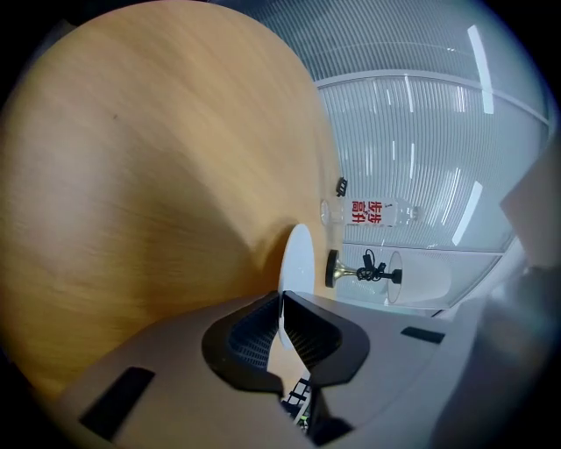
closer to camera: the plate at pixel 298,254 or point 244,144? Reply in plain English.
Of the plate at pixel 298,254 and point 244,144, the camera is closer to point 244,144.
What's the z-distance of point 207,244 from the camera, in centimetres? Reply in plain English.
The distance between the lens and point 207,244 is 7.7 centimetres.
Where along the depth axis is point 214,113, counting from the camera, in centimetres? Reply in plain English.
The camera sees point 214,113 at a depth of 7.1 centimetres.
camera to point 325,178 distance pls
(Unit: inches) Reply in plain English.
Along the camera's viewing axis, point 325,178 is 13.4 inches out.
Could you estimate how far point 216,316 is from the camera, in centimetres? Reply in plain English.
From the lens, point 216,316 is about 6.5 centimetres away.
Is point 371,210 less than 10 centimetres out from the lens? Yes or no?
no
